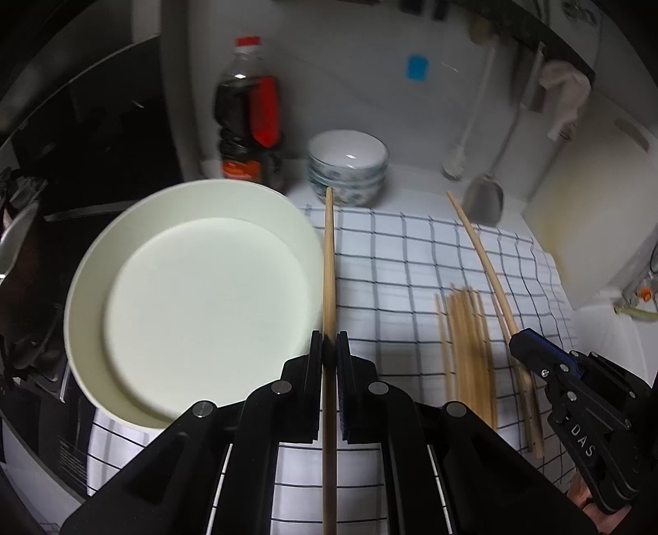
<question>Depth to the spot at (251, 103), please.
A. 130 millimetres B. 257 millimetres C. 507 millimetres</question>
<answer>B.</answer>
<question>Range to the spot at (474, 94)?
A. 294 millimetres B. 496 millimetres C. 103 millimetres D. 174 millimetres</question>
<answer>A.</answer>
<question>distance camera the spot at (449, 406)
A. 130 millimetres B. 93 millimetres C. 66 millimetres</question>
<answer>C.</answer>
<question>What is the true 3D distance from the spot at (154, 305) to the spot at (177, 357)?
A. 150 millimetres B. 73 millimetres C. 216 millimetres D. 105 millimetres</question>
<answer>B.</answer>
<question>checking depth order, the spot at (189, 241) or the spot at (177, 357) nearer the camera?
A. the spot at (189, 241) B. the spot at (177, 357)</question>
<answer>B.</answer>
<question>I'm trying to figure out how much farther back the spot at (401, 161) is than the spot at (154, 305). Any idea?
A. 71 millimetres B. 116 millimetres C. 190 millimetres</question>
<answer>C.</answer>
